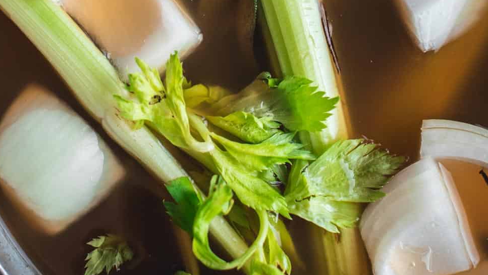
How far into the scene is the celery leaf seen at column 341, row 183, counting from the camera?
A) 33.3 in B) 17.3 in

B)

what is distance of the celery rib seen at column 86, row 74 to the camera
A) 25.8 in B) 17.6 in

B)

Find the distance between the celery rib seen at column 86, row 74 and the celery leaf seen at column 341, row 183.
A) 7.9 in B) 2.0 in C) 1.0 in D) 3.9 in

D)

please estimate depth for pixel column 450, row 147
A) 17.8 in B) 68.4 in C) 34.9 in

A)

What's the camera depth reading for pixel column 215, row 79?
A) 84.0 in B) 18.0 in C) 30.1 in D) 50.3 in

B)

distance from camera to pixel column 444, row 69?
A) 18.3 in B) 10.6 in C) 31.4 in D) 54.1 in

A)

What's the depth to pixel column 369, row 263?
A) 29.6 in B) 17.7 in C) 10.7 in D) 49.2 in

B)

